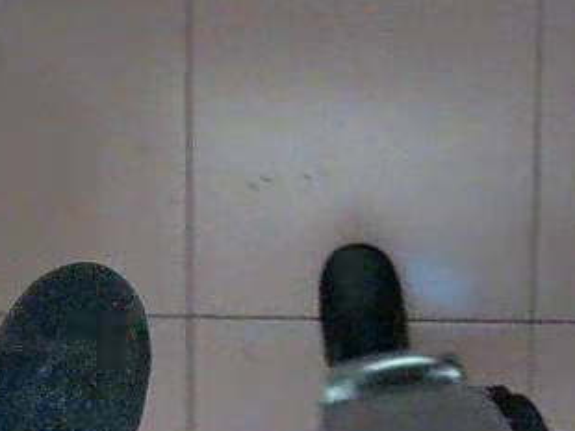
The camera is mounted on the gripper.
What's the camera depth reading for the pink floor tiles near (355, 112)?
635 mm.

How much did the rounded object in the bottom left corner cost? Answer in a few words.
Can't tell from the photo.

The surface at (501, 329) is how far from the camera?
621 mm.

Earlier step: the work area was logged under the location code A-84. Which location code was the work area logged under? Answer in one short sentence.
The work area was logged under location code A-84.

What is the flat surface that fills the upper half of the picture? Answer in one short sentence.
It is a tiled floor.

From the camera, how far is the surface at (306, 242)?
640 mm.

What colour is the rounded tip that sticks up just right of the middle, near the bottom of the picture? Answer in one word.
Black

